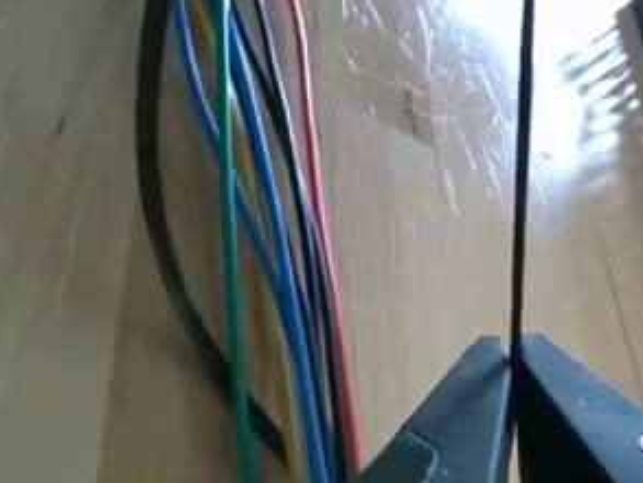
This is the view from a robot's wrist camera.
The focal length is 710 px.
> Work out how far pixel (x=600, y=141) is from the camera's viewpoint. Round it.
0.31 m
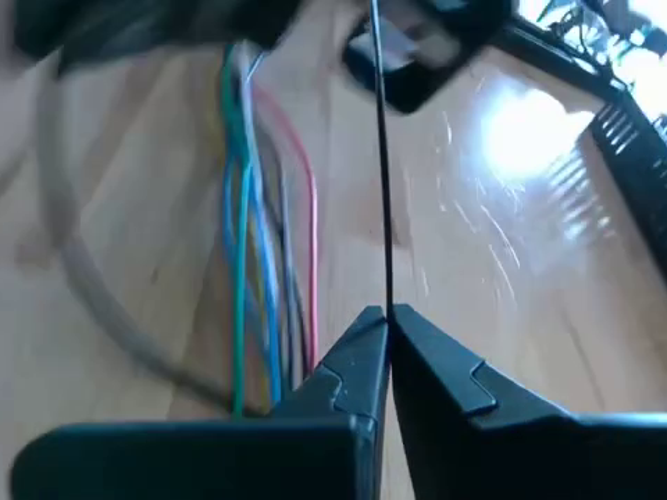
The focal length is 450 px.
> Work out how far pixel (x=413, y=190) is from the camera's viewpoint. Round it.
0.24 m
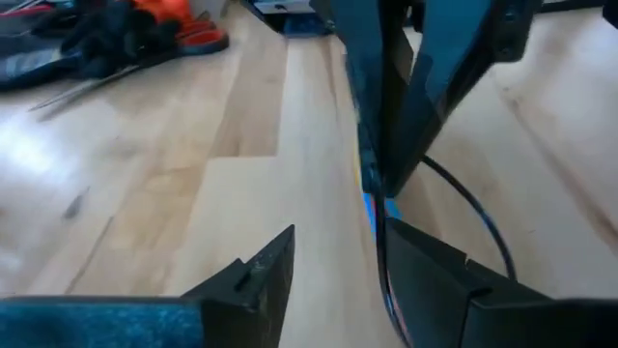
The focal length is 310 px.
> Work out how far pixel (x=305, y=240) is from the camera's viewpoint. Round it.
0.16 m
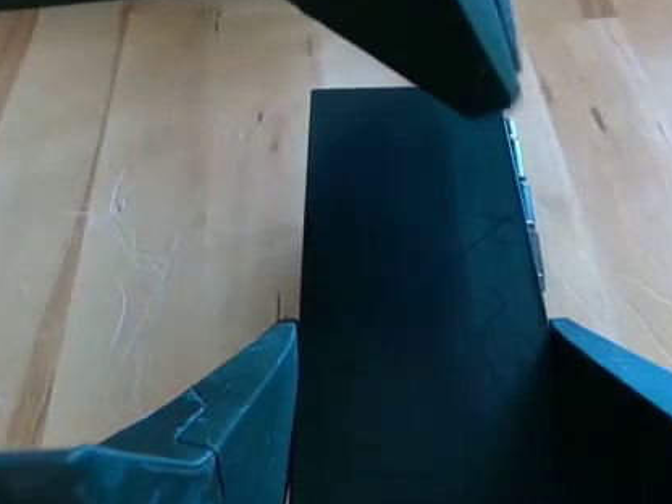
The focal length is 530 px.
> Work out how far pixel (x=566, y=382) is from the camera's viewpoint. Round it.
0.09 m
